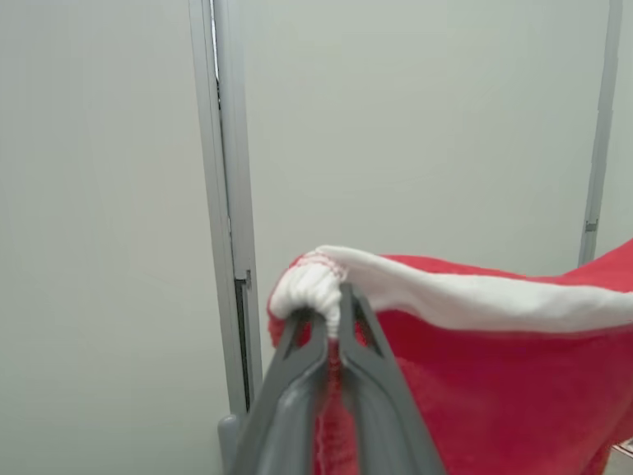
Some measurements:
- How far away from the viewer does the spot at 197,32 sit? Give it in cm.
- 60.7 centimeters.
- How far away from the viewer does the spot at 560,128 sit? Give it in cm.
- 100.2 centimeters.
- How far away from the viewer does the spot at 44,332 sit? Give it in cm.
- 57.8 centimeters.
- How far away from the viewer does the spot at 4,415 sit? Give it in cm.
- 56.7 centimeters.
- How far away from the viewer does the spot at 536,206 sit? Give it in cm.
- 101.4 centimeters.
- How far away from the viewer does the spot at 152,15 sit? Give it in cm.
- 57.9 centimeters.
